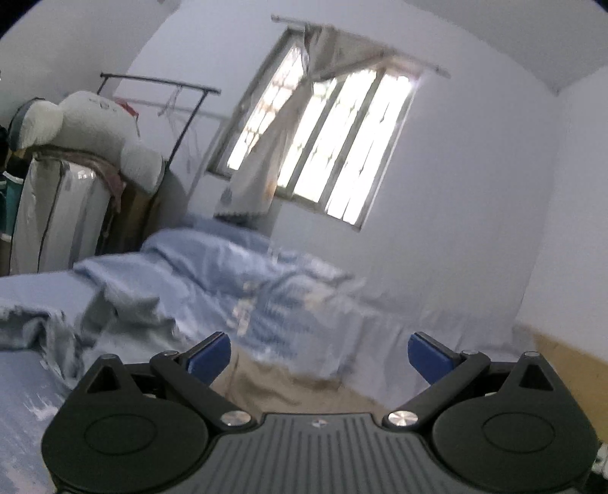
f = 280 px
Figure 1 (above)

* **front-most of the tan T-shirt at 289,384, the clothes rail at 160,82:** the tan T-shirt
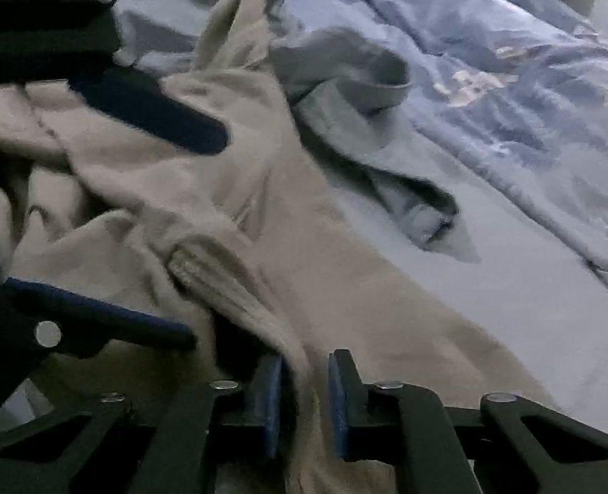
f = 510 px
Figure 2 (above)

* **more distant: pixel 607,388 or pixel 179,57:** pixel 179,57
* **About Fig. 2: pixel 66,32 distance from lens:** 14 cm
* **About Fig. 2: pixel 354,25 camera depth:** 87 cm
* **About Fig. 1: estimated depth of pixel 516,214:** 143 cm
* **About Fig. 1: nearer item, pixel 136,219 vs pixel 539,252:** pixel 136,219
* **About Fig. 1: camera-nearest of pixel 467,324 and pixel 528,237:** pixel 467,324
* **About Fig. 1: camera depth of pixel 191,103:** 141 cm
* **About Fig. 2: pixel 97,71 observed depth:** 15 cm
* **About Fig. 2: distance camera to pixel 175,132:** 17 cm
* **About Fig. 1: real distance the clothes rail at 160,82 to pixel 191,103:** 26 cm
